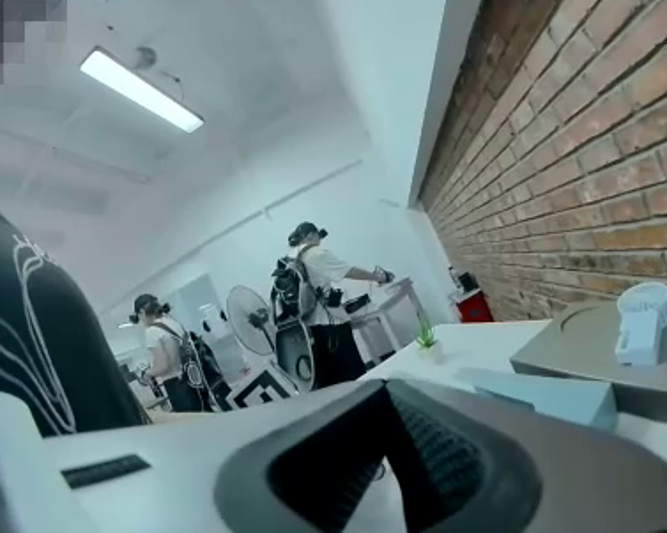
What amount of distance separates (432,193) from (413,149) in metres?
0.713

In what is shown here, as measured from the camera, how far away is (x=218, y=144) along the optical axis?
3.119 metres

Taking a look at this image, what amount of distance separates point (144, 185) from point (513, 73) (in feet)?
14.266

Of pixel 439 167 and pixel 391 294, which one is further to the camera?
pixel 391 294

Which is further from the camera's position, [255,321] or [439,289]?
[255,321]

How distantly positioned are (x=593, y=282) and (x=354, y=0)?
1299mm

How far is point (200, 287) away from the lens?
11.279 ft

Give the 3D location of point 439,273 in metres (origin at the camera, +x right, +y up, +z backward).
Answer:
(1.016, -0.082, -2.442)

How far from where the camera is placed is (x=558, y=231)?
1.819 feet

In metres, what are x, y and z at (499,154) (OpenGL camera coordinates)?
(0.511, 0.347, -0.681)

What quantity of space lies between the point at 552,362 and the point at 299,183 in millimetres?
2938

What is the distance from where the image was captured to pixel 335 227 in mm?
2880

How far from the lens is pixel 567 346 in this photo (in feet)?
0.910

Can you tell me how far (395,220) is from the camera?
2683mm

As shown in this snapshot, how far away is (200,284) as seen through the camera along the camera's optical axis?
3430 mm

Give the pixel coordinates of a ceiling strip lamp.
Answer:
(140, 89)

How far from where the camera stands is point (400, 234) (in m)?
2.681
